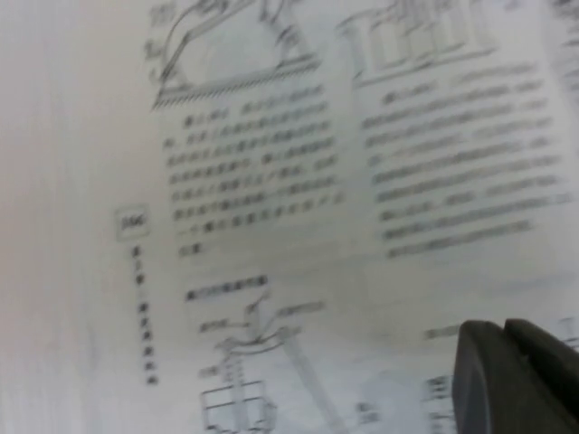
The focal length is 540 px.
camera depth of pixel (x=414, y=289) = 145 millimeters
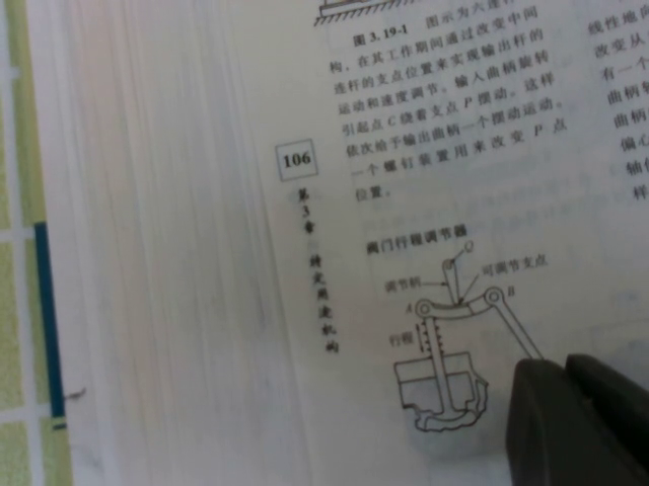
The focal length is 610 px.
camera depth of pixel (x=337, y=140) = 161 millimeters
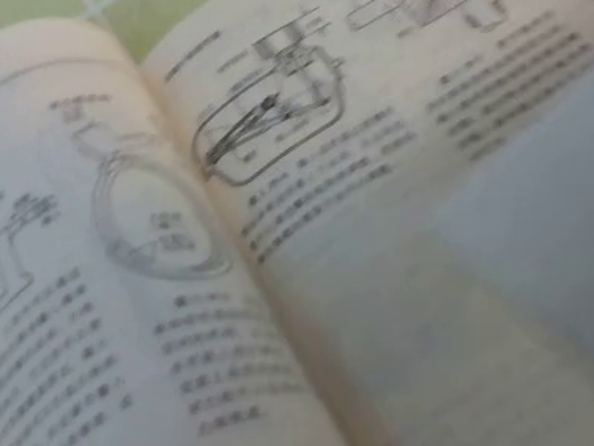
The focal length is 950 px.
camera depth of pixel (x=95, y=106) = 280 millimeters
